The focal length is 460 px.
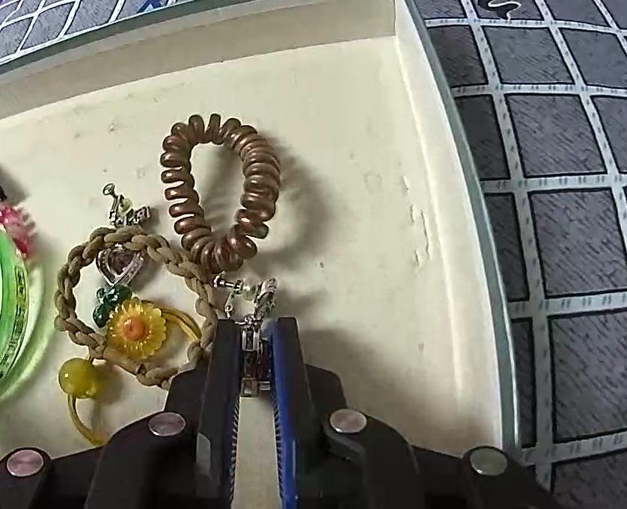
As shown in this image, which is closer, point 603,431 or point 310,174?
point 603,431

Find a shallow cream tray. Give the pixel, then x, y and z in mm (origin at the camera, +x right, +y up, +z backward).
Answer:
(421, 128), at (39, 43, -154)

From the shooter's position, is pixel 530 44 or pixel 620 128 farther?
pixel 530 44

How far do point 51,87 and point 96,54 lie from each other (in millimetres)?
35

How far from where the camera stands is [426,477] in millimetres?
74

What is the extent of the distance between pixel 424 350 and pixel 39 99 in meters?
0.213

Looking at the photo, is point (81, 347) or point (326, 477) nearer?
point (326, 477)

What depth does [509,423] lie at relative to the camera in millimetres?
89

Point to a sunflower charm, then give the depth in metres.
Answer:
(133, 326), 0.130 metres

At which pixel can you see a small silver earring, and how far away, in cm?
(257, 300), 13.7 cm

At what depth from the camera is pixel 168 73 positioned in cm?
19.0

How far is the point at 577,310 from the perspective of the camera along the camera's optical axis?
125 mm

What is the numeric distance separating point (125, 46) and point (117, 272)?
0.349ft

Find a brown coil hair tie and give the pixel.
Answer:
(223, 187)

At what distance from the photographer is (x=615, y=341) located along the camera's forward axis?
0.389ft

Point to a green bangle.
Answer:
(17,300)

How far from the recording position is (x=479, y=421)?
10.7 cm

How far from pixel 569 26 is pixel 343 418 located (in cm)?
19.9

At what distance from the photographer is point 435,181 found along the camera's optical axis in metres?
0.144

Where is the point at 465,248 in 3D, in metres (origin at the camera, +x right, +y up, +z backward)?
(0.040, 0.001, -0.116)

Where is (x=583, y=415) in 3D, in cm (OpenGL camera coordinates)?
(8.0, -4.7, -11.2)

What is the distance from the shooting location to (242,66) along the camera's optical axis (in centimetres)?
18.5
